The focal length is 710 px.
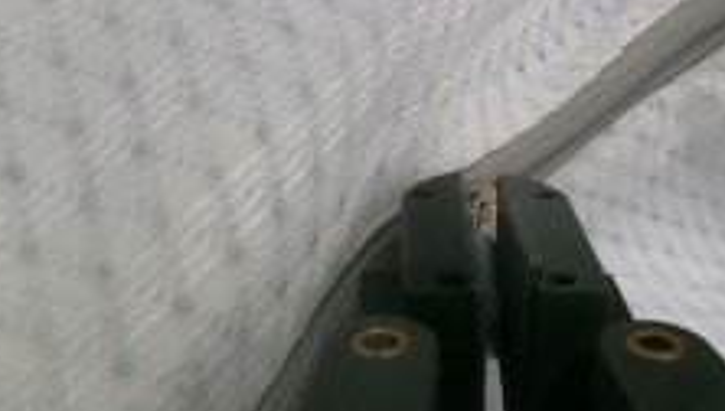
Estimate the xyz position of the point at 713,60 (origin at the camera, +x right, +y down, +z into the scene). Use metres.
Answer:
(0.075, -0.031, 0.146)

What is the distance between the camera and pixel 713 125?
143 millimetres

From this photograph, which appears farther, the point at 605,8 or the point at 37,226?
the point at 605,8

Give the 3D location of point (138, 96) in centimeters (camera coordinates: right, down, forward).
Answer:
(-3.2, -1.6, 10.8)

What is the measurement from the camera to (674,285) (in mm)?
133

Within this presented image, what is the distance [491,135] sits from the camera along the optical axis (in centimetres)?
12.8

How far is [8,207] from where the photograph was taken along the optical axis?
0.097m

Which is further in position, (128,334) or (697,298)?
(697,298)

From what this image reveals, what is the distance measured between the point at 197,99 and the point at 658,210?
0.091 metres

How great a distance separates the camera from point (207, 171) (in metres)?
0.107

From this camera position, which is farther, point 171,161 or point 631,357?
point 171,161

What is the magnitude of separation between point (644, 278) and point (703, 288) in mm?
18

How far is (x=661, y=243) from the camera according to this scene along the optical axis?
5.38 inches

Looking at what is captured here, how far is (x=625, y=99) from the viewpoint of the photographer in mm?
144

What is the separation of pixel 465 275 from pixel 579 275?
1.4cm

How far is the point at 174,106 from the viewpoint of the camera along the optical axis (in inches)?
4.30

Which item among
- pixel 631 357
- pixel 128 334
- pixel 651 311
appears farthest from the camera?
pixel 651 311

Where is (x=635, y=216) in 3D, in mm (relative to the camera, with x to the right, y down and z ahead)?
(54, 2, 135)

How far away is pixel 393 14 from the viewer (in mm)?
131

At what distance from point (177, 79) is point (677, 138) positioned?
0.327ft

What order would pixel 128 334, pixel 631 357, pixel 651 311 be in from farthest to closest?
pixel 651 311, pixel 128 334, pixel 631 357

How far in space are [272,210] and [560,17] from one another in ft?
0.265
